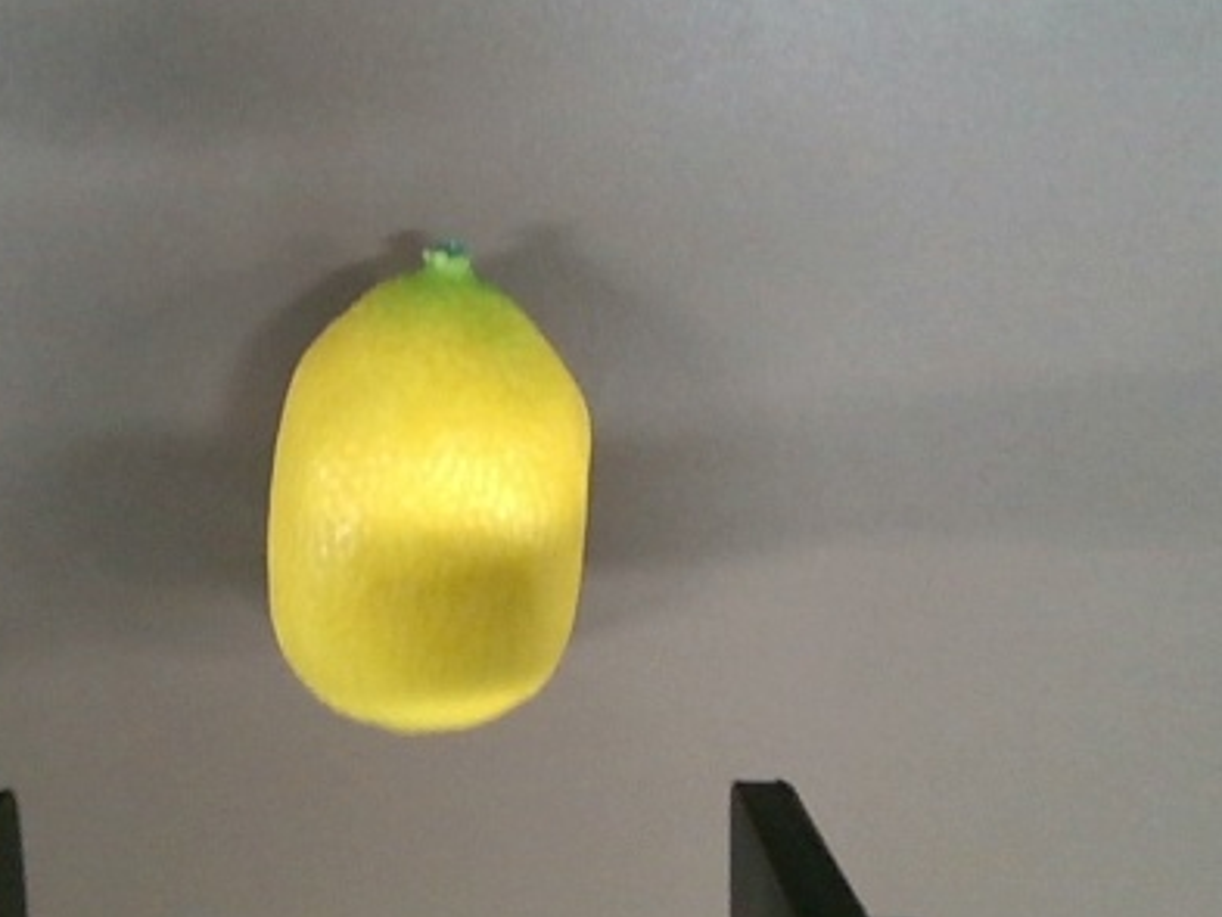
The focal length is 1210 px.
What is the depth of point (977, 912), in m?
0.290
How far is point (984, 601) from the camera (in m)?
0.262
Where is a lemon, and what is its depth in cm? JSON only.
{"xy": [433, 427], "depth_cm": 19.4}
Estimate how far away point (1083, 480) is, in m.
0.251
